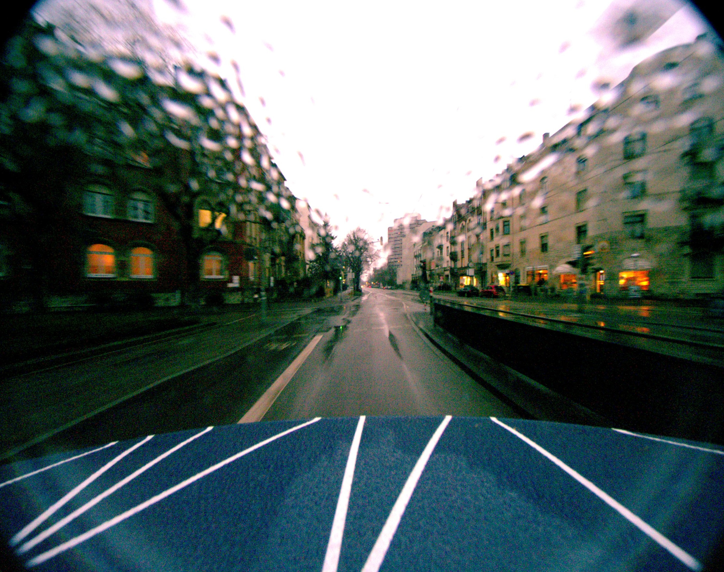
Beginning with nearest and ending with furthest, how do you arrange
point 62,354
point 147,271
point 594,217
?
point 62,354, point 147,271, point 594,217

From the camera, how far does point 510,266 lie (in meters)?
36.6

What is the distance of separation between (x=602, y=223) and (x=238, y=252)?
32.2m

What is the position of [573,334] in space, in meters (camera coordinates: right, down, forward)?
(6.50, 1.42, 7.88)

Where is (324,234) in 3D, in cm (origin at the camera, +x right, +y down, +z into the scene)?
(-589, -830, 3889)

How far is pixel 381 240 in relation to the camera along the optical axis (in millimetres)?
25526

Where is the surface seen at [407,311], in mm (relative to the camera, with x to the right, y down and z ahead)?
(2757, 1390, 15701)

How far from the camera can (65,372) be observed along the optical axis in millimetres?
4903

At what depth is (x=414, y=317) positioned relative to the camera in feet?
40.7

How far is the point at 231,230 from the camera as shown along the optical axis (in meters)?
21.0

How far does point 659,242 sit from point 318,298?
2935 cm

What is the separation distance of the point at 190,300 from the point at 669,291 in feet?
120

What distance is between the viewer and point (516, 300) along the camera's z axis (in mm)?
26251

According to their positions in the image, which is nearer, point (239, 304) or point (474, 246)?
point (239, 304)

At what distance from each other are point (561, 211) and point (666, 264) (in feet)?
32.9

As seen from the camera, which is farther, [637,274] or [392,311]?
[637,274]

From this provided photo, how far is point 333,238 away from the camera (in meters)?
39.6

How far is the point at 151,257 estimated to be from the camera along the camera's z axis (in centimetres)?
1859

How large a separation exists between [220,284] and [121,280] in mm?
5903

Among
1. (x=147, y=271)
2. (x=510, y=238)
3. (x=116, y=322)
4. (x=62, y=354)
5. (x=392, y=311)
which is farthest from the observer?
(x=510, y=238)

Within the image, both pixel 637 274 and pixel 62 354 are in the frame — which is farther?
pixel 637 274

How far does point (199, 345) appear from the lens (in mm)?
7547

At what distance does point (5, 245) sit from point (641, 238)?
143ft
